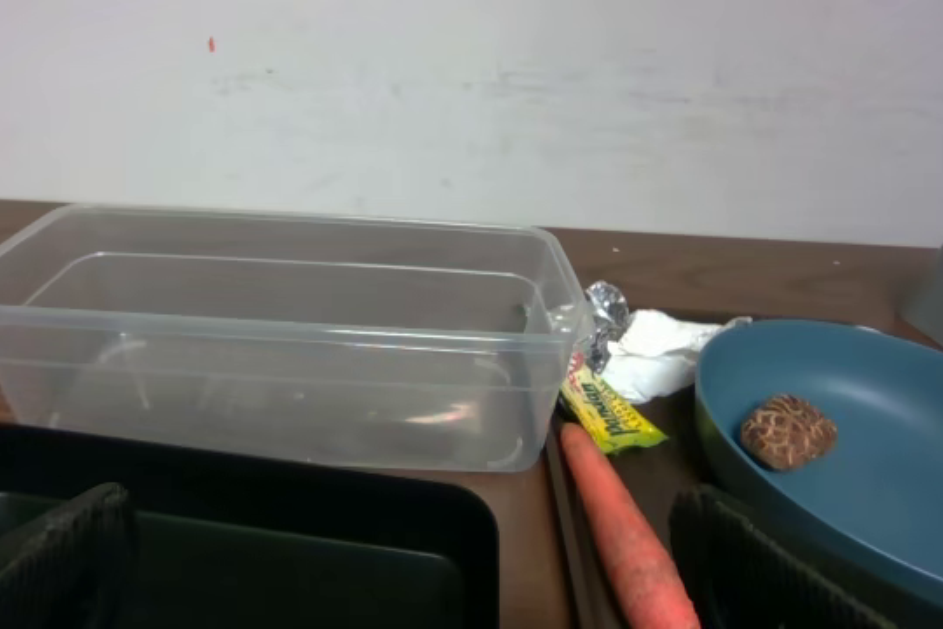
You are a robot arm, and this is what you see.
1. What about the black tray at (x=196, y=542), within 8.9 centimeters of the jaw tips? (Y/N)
N
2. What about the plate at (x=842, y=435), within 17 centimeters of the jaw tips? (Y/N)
N
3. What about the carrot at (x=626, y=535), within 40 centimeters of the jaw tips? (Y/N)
Y
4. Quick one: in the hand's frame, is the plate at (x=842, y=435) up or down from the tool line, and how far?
down 14.9 centimeters
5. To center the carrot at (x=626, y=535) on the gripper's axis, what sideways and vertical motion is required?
right 9.9 centimeters / down 13.0 centimeters
